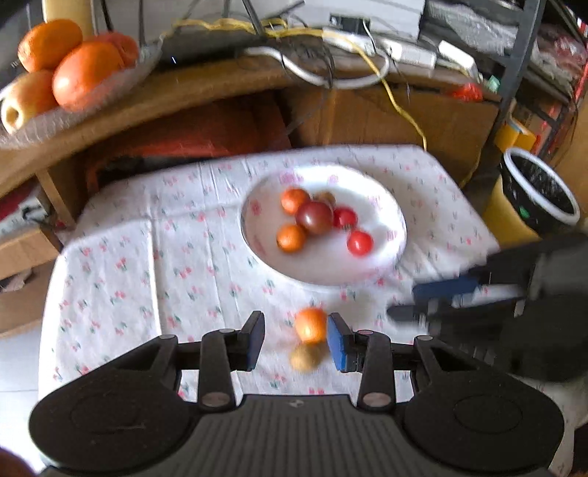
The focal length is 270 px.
**distance from camera to the surface at (x=178, y=208)? Round it.**
Estimated at 32 cm.

**Estimate the distance between the camera and the surface at (x=435, y=177). Round it.**
About 39 cm.

**Work out whether the surface at (x=294, y=145) or the surface at (x=311, y=272) is the more distant one.**
The surface at (x=294, y=145) is farther.

**Camera distance of the surface at (x=136, y=342)? Round it.**
22 cm from the camera.

**What's farther from the viewpoint: the surface at (x=190, y=50) or the surface at (x=142, y=107)?**
The surface at (x=190, y=50), I'd say.

**Say how far the surface at (x=142, y=107) is from the surface at (x=294, y=145). Round it.**
Approximately 35 cm.

